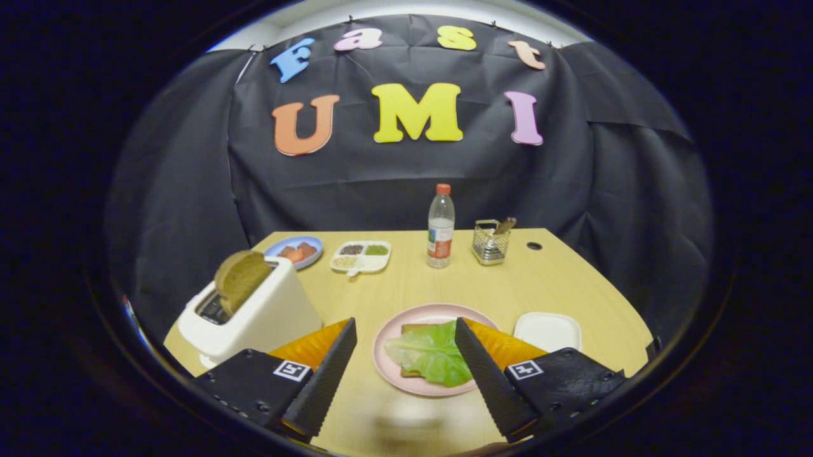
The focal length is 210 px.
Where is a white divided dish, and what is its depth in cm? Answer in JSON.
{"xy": [359, 264], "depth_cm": 50.4}
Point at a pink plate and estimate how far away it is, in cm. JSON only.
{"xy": [436, 313], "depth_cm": 34.5}
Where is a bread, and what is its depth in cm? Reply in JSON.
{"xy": [244, 270], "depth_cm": 19.1}
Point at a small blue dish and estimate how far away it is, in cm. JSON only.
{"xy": [292, 242], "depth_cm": 61.8}
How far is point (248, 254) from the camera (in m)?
0.215
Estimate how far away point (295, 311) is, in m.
0.226
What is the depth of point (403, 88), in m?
0.616
